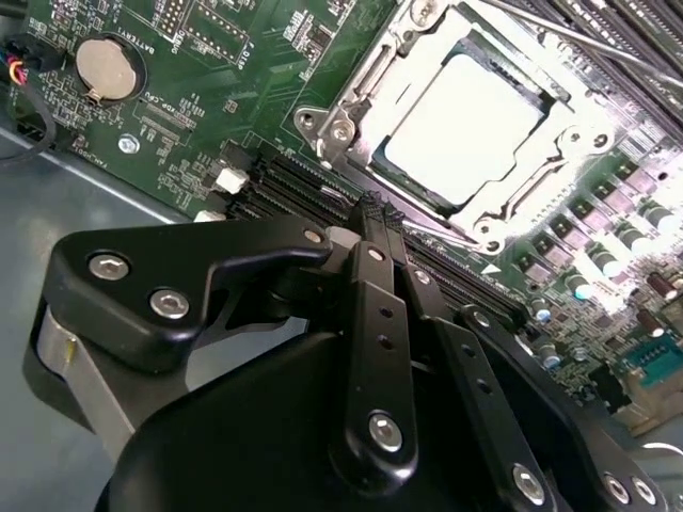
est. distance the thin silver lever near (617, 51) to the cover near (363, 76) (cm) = 8.4
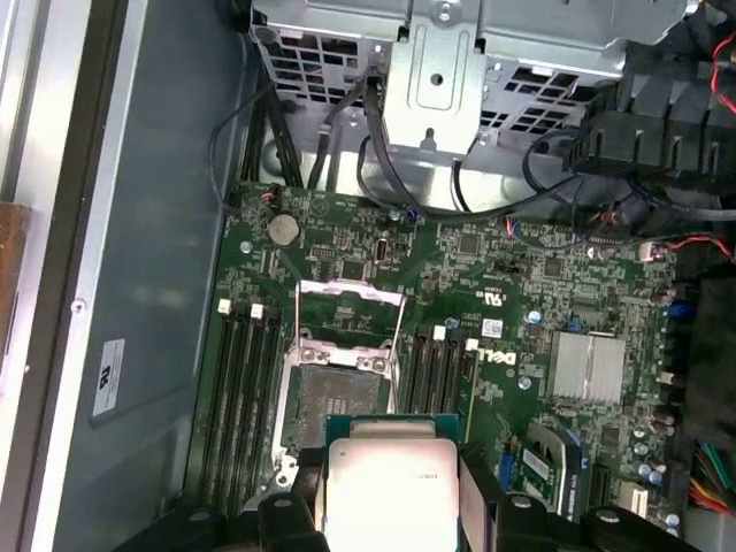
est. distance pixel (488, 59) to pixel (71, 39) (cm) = 30.0
